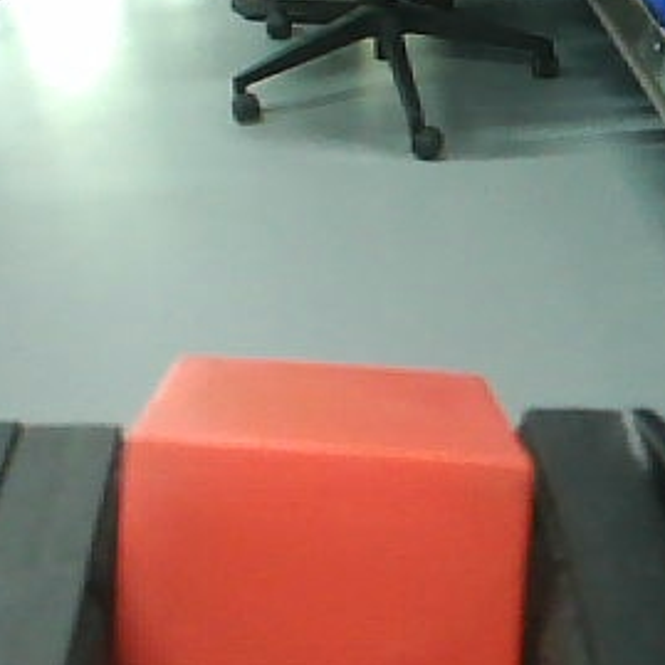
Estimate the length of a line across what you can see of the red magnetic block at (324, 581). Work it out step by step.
Actual size ≈ 3.1 cm
Edge pixels: (120, 577), (522, 586)
Size in pixels = √((522 − 120)² + (586 − 577)²) = 402 px
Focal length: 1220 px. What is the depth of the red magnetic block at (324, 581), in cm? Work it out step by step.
Depth = focal length × actual size ÷ size in pixels = 1220 × 3.1 ÷ 402 = 9.4 cm
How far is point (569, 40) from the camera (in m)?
2.538
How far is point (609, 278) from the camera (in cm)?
181.9
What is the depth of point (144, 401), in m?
1.632
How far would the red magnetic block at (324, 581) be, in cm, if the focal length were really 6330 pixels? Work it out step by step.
Depth = focal length × actual size ÷ size in pixels = 6330 × 3.1 ÷ 402 = 48.8 cm
